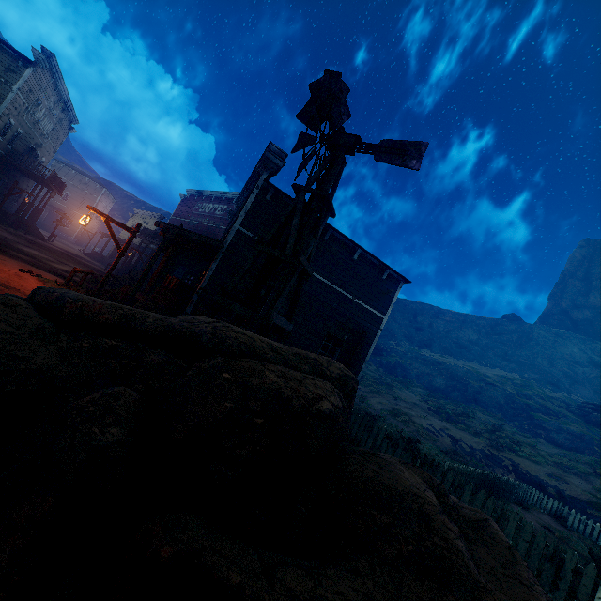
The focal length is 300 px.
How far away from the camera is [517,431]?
33.4 meters

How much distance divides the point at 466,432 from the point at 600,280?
75.4m

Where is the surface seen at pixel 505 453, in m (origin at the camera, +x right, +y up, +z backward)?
(16.81, -12.50, -24.62)

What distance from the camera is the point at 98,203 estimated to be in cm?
5272

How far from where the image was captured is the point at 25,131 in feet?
82.6

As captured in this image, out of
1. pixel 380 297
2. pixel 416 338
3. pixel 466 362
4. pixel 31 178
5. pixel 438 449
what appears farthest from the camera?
pixel 416 338

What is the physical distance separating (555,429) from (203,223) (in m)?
45.4

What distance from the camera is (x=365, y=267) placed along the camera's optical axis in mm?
13688

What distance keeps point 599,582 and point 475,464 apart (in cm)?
2072

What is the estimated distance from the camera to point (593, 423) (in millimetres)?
36562

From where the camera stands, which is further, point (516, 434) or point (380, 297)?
point (516, 434)

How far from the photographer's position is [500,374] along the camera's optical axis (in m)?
52.2

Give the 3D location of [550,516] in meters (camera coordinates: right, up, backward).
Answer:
(12.60, -10.90, -15.13)

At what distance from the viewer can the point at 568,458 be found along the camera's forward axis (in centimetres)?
2675

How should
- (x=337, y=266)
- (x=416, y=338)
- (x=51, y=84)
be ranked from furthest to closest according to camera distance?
(x=416, y=338) > (x=51, y=84) > (x=337, y=266)

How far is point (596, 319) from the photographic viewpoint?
67812 millimetres

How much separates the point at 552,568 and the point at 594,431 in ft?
138

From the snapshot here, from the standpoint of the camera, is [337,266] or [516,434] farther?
[516,434]

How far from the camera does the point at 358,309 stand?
13633 mm

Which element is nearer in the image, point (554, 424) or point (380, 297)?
point (380, 297)

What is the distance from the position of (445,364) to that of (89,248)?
70.9m

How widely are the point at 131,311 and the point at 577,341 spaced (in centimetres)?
8391

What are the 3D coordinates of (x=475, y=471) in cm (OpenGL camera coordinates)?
(625, -612, -1073)
